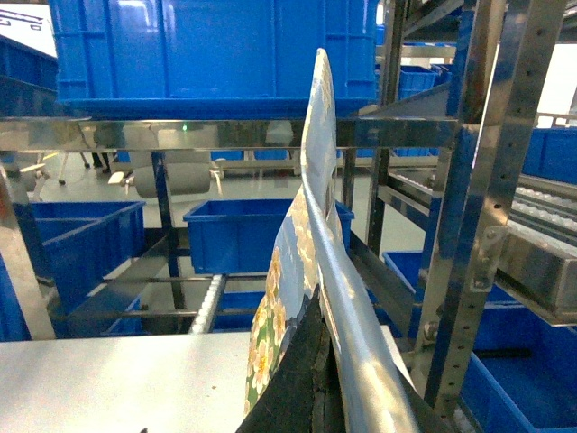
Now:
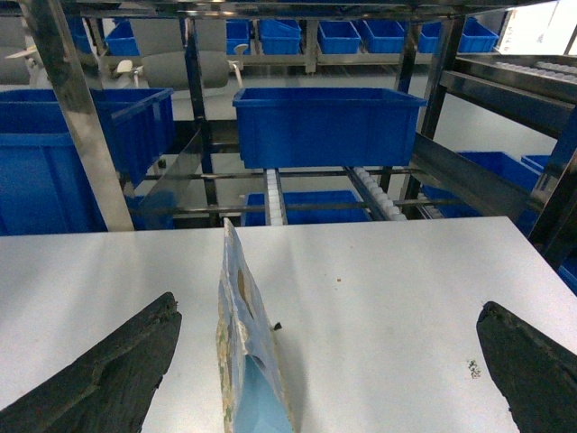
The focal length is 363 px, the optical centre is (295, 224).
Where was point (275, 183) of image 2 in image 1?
[215, 289]
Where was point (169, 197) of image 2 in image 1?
[117, 301]
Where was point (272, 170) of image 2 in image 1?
[218, 276]
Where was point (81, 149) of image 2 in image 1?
[12, 272]
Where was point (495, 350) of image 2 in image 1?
on the gripper
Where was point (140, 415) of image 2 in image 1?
on the gripper
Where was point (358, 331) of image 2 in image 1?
out of view
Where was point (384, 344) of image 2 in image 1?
out of view
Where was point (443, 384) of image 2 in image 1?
out of view
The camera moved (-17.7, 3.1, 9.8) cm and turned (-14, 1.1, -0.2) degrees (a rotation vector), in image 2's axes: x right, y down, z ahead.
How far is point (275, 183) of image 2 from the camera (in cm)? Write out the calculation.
In image 1: (215, 289)
Lens distortion: small
Corrected for the turn = (215, 289) rotated by (14, -1.1, 0.2) degrees = (209, 199)
Shift in x = 209 - 275 = -66 px
Pixels from centre = 209 - 295 = -86 px
Depth = (focal length * move right - pixels from centre * move ahead) / shift = (363 * (-17.7) - (-86) * 9.8) / (-66) = (-6425.1 - (-842.8)) / (-66) = -5582.3 / (-66) = 84.6 cm
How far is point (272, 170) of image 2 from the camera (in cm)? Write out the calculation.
In image 1: (218, 276)
Lens distortion: small
Corrected for the turn = (218, 276) rotated by (14, -1.1, 0.2) degrees = (211, 187)
Shift in x = 211 - 272 = -61 px
Pixels from centre = 211 - 295 = -84 px
Depth = (focal length * move right - pixels from centre * move ahead) / shift = (363 * (-17.7) - (-84) * 9.8) / (-61) = (-6425.1 - (-823.2)) / (-61) = -5601.9 / (-61) = 91.8 cm
